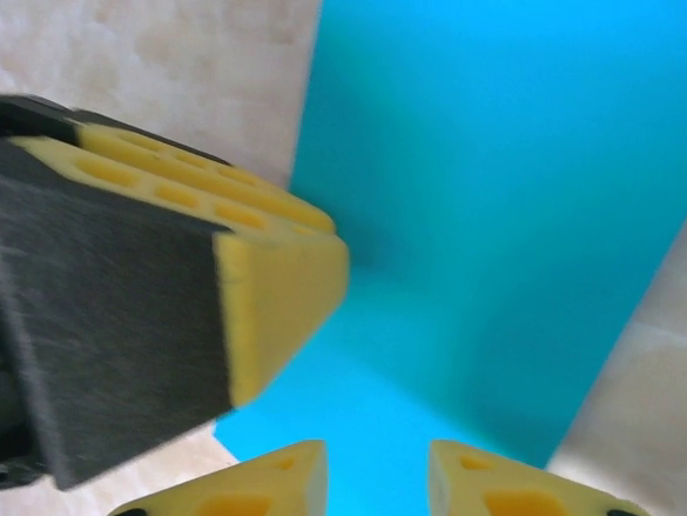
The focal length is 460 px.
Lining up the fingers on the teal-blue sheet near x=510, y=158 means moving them thirty-two millimetres to the right and fifty-two millimetres up.
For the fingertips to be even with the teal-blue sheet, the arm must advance forty-four millimetres.
